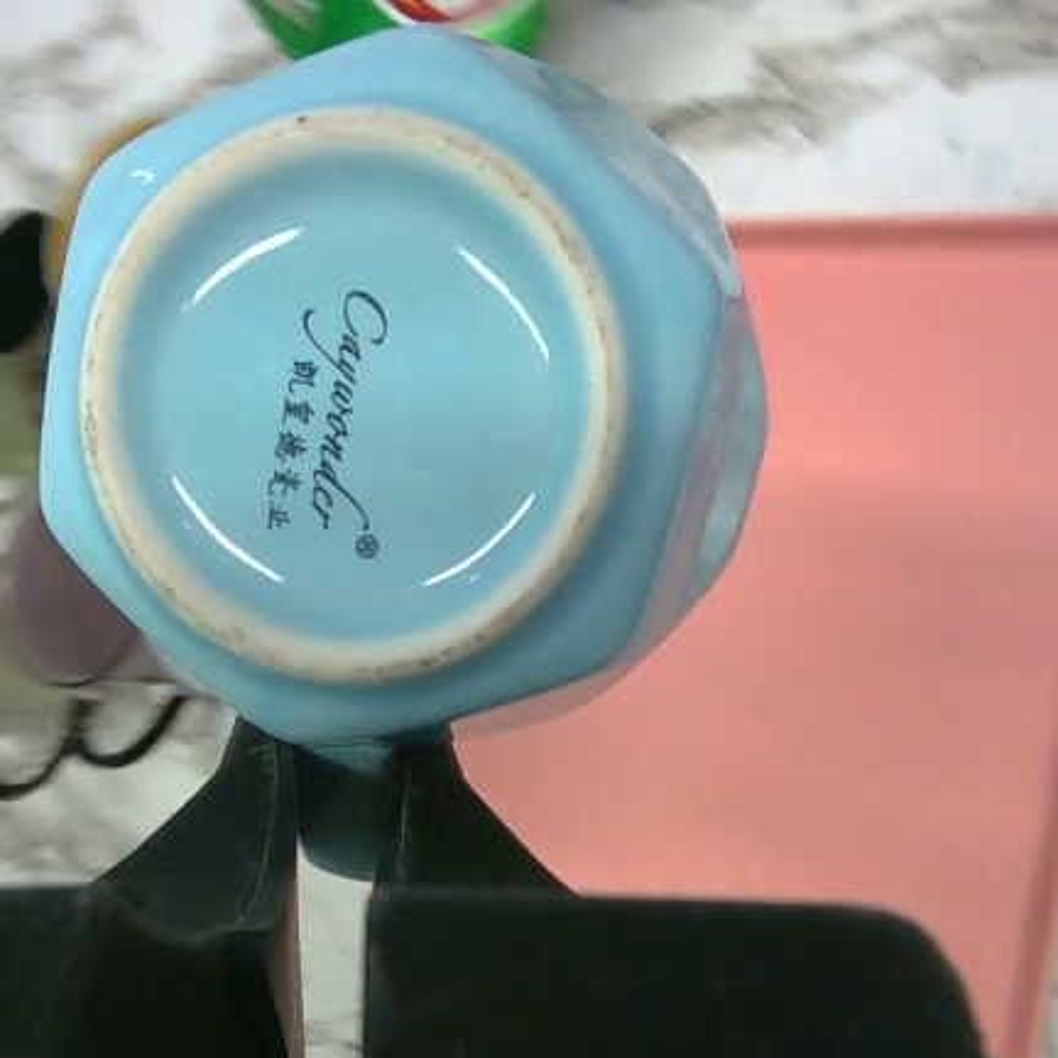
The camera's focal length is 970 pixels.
When the pink tray @ (x=868, y=723) is moved to the light blue mug @ (x=405, y=417), does it go right or left in the photo?
left
What depth direction, closer to the camera or farther from it, takes the light blue mug @ (x=405, y=417) to the pink tray @ (x=868, y=723)?
farther
is a 4 inches opening between the fingers too small for the light blue mug @ (x=405, y=417)? (Y/N)
N
If the robot picked up the pink tray @ (x=868, y=723), which way would it have to carry it in the image to reach the light blue mug @ (x=405, y=417), down or up?
up
